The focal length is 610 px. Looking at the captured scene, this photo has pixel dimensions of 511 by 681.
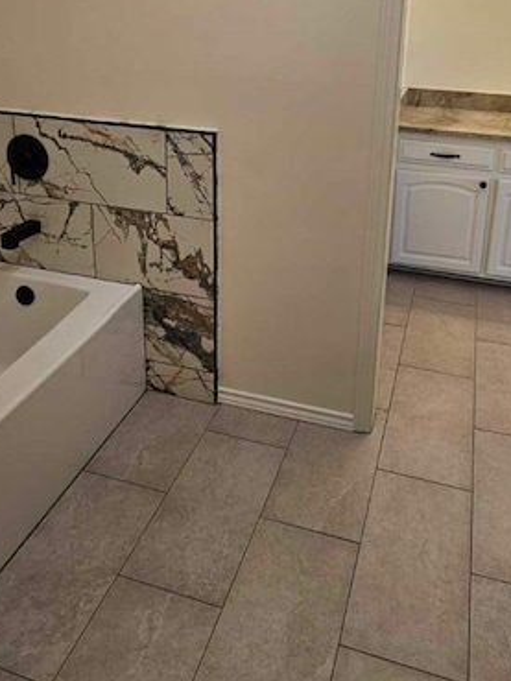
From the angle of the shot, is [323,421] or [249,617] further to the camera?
[323,421]

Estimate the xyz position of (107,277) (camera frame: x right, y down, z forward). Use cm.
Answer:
(-58, -28, 247)

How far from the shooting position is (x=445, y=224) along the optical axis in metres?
3.15

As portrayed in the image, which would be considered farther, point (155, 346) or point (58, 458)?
point (155, 346)

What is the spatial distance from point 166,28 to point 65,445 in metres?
1.41

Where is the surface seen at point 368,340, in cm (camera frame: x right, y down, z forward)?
(40, -3, 225)

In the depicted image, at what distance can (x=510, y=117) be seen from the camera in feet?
10.6

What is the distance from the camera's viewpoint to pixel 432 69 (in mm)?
3313

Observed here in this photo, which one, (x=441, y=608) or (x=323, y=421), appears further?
(x=323, y=421)

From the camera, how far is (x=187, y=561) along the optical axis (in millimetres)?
2016

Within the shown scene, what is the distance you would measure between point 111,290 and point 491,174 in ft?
6.29

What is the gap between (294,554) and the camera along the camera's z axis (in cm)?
204

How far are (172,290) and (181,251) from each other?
174 millimetres

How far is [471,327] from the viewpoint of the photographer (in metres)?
3.04

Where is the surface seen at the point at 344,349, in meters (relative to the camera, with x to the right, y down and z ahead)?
(0.33, 0.00, 2.31)

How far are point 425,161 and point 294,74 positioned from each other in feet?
4.61

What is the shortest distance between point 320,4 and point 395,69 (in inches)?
12.2

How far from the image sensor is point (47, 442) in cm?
206

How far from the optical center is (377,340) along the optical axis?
2.24 metres

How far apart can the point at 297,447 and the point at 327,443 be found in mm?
111

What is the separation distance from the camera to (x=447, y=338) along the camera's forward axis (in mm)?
2958
